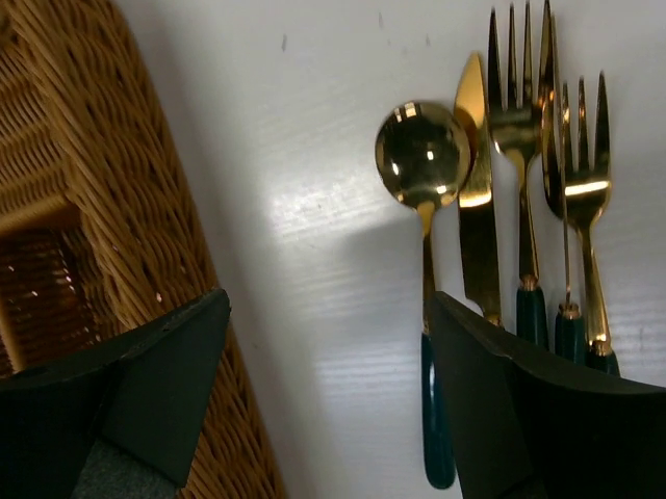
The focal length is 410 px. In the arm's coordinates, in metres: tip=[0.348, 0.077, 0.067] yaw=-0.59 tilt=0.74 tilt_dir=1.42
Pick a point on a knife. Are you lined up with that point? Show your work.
Knife: at (475, 205)
Where the gripper would land, going straight down: (371, 263)
Offset right in the image ≈ 0.047 m
Offset up in the image ≈ 0.031 m
Image right, in the arm's axes = (cos(yaw), sin(yaw)) = (cos(-0.59), sin(-0.59)) = (0.831, -0.556)
Image up, in the arm's axes = (-sin(yaw), cos(yaw)) = (0.556, 0.831)
Move = offset right × image right + offset up × image up = 0.047 × (0.831, -0.556) + 0.031 × (0.556, 0.831) = (0.056, 0.000) m
Goal = tip + move = (0.348, 0.077) + (0.056, 0.000) = (0.404, 0.077) m
Distance to move = √(0.056² + 0.000²) = 0.056 m
Lined up (within 0.02 m)? 0.056 ≥ 0.02, so no
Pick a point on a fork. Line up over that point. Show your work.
Fork: at (514, 116)
Where the gripper would land, going straight down: (371, 263)
Offset right in the image ≈ 0.059 m
Offset up in the image ≈ 0.068 m
Image right, in the arm's axes = (cos(yaw), sin(yaw)) = (cos(-0.59), sin(-0.59)) = (0.831, -0.556)
Image up, in the arm's axes = (-sin(yaw), cos(yaw)) = (0.556, 0.831)
Move = offset right × image right + offset up × image up = 0.059 × (0.831, -0.556) + 0.068 × (0.556, 0.831) = (0.087, 0.024) m
Goal = tip + move = (0.348, 0.077) + (0.087, 0.024) = (0.435, 0.101) m
Distance to move = √(0.087² + 0.024²) = 0.090 m
Lined up before the move (within 0.02 m)? 0.090 ≥ 0.02, so no
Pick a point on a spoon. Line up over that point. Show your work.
Spoon: at (421, 148)
Where the gripper would land, going straight down: (371, 263)
Offset right in the image ≈ 0.025 m
Offset up in the image ≈ 0.055 m
Image right, in the arm's axes = (cos(yaw), sin(yaw)) = (cos(-0.59), sin(-0.59)) = (0.831, -0.556)
Image up, in the arm's axes = (-sin(yaw), cos(yaw)) = (0.556, 0.831)
Move = offset right × image right + offset up × image up = 0.025 × (0.831, -0.556) + 0.055 × (0.556, 0.831) = (0.051, 0.032) m
Goal = tip + move = (0.348, 0.077) + (0.051, 0.032) = (0.399, 0.109) m
Distance to move = √(0.051² + 0.032²) = 0.060 m
Lined up before the move (within 0.02 m)? 0.060 ≥ 0.02, so no
